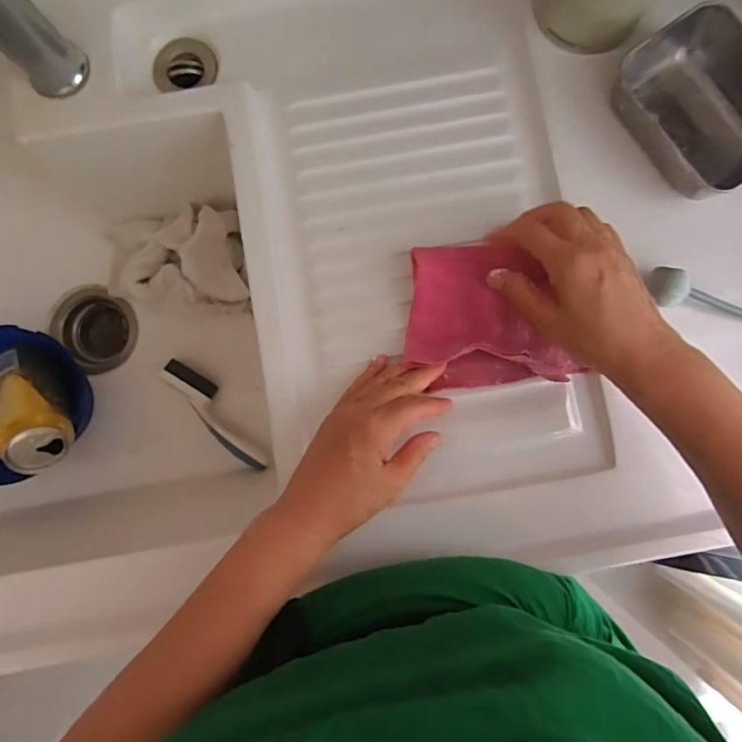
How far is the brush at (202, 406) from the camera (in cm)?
61.6
